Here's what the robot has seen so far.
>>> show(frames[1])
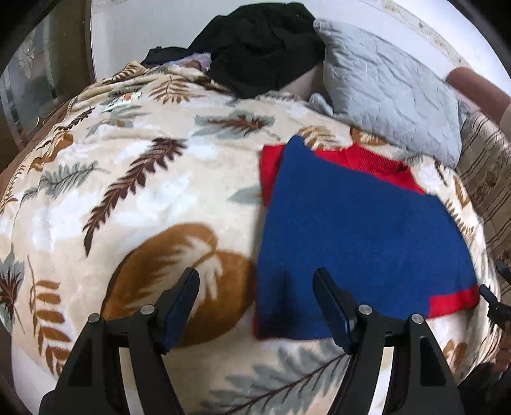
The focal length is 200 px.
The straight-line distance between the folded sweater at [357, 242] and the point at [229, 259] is 0.13 meters.
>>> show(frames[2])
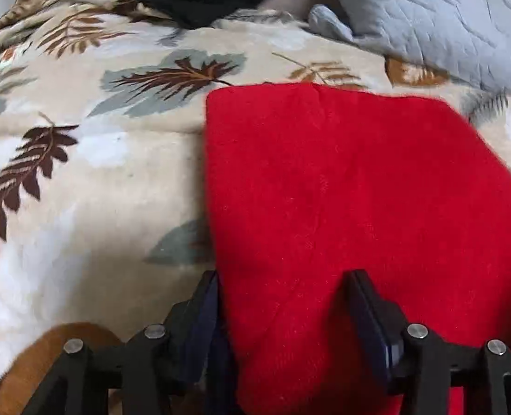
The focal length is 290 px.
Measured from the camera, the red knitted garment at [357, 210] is 0.12 meters away.
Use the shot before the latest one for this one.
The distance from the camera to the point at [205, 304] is 0.14 meters.
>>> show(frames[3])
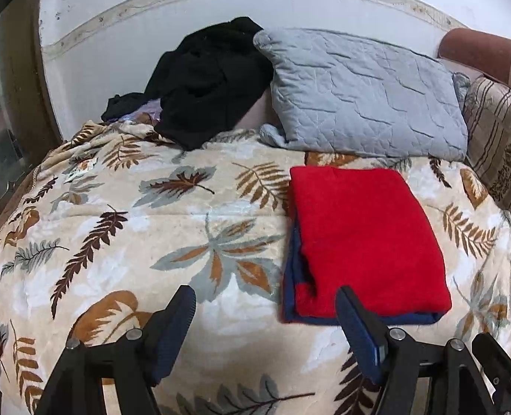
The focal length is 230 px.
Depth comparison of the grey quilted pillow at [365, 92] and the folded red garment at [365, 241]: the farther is the grey quilted pillow.
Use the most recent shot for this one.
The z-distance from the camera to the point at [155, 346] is 0.06 meters.
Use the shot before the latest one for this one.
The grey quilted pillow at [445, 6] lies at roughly 0.26 meters from the camera.
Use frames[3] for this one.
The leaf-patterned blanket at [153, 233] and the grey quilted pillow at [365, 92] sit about 0.50 meters from each other.
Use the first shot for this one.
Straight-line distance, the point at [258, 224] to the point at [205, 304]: 0.10 meters.
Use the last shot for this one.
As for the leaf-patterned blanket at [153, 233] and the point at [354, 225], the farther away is the leaf-patterned blanket at [153, 233].
